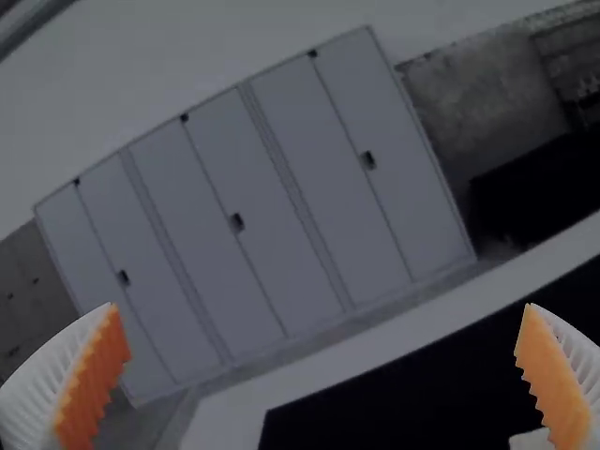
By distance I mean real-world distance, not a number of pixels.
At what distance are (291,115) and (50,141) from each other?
2.329m

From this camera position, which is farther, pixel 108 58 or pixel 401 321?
pixel 108 58

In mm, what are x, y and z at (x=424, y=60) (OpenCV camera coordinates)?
(784, -1401, 3899)

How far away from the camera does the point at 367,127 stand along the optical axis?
3.459 meters

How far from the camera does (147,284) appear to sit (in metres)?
3.632

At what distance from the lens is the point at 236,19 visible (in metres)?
3.847

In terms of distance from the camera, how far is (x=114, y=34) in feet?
12.650

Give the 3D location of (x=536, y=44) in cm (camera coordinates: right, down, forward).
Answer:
(182.1, -164.8, 385.9)

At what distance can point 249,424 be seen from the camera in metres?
0.928

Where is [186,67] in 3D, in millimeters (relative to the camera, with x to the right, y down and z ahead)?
(-1154, -1361, 3899)

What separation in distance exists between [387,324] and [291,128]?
2.515 meters

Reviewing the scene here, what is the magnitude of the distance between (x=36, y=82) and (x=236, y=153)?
2337 millimetres

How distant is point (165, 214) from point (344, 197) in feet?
4.203

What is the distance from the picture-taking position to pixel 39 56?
12.738ft

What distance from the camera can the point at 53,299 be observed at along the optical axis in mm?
3692

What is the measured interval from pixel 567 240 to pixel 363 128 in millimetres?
2503

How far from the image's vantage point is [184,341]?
12.157ft

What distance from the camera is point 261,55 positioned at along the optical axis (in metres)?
3.890

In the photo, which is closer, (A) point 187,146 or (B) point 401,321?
(B) point 401,321

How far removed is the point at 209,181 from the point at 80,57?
189.5 centimetres
